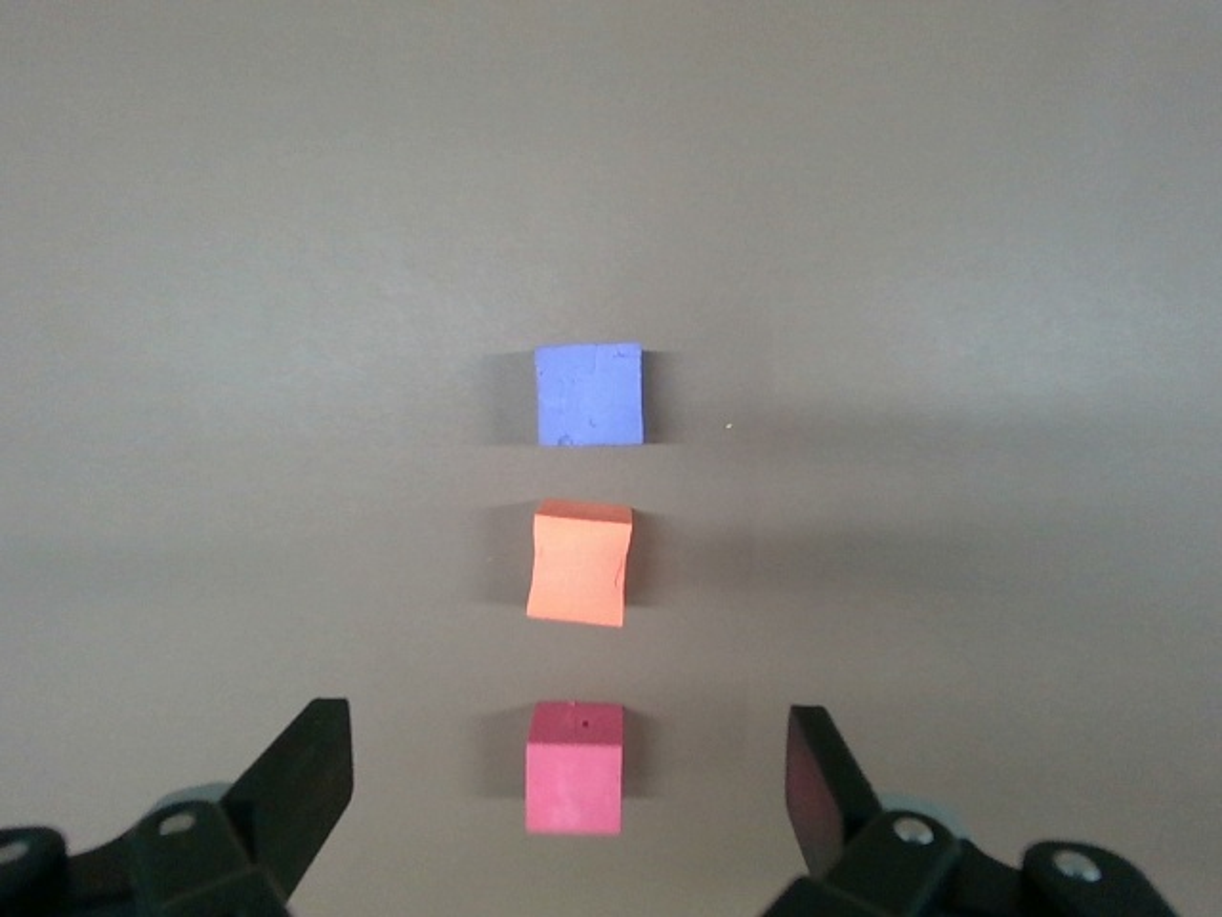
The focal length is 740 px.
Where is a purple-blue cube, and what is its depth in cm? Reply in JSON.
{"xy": [587, 394], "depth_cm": 43.0}
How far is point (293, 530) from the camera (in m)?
0.50
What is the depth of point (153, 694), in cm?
51.0
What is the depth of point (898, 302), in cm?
48.2
